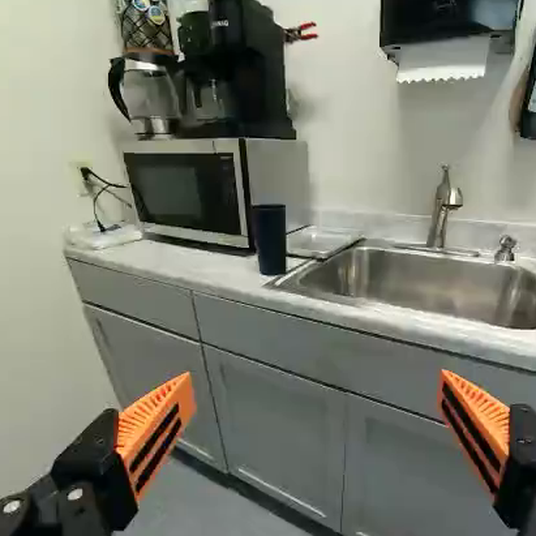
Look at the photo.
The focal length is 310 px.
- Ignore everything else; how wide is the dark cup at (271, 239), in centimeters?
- 7.6 centimeters
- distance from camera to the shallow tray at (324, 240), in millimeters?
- 1016 millimeters
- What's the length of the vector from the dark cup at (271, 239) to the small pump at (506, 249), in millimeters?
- 622 millimeters
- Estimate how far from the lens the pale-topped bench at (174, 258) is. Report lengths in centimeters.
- 87.6 centimeters
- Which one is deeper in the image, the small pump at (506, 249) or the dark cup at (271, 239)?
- the small pump
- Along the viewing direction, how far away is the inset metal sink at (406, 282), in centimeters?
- 94.1 centimeters
